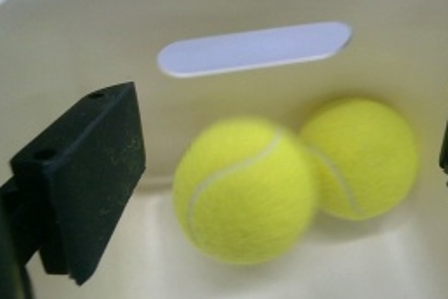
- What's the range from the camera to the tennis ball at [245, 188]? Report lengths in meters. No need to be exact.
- 0.17 m
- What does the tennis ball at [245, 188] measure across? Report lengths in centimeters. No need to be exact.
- 7 cm
